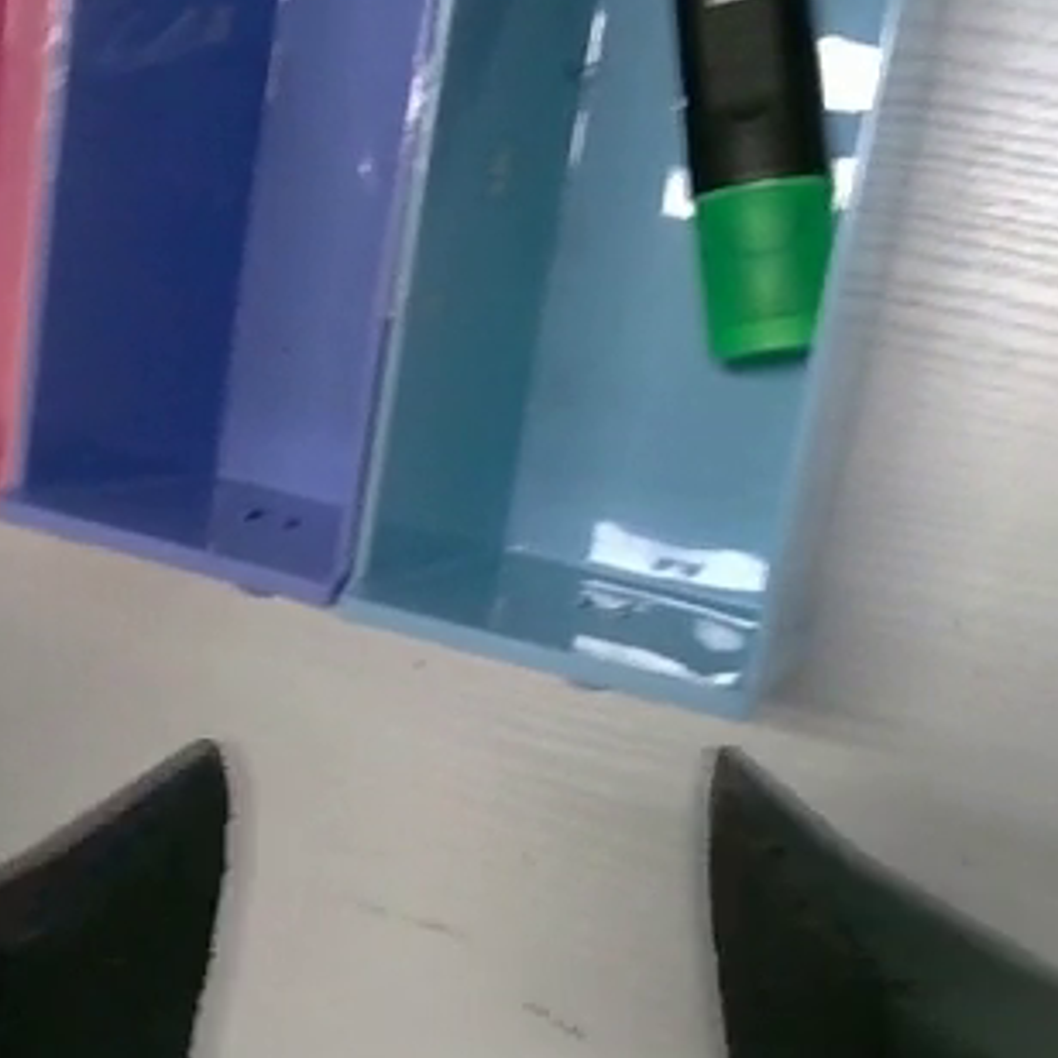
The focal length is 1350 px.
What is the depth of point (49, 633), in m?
0.35
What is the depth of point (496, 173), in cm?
25.2
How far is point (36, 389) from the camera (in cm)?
25.8
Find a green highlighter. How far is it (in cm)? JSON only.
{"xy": [740, 91], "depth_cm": 25.3}
